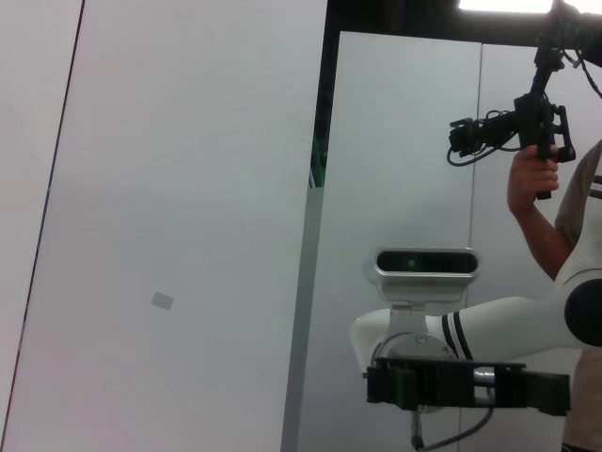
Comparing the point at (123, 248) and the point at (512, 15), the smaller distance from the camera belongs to the point at (123, 248).
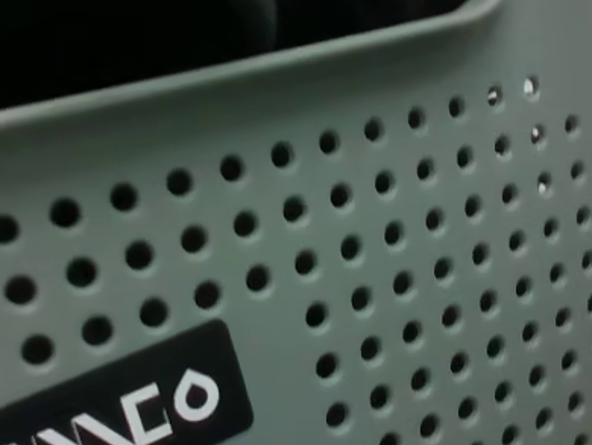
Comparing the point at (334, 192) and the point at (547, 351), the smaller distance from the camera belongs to the point at (334, 192).
